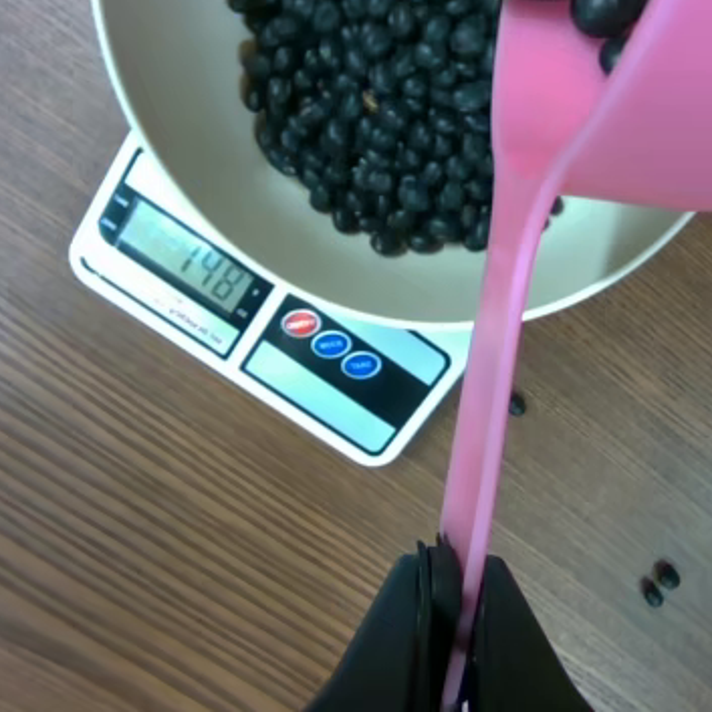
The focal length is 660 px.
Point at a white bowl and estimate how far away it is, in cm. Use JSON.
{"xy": [170, 29], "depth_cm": 17.8}
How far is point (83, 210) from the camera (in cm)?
26.3
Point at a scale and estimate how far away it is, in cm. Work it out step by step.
Location: (349, 376)
Opposite edges: (88, 205), (432, 409)
Size in the image = √((432 - 88)² + (409 - 205)²) = 400 px
Real size ≈ 15.3 cm
Distance = focal length · real size / size in the image = 660 · 15.3 / 400 = 25.2 cm
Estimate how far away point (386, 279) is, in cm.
19.9
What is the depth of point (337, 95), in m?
0.21
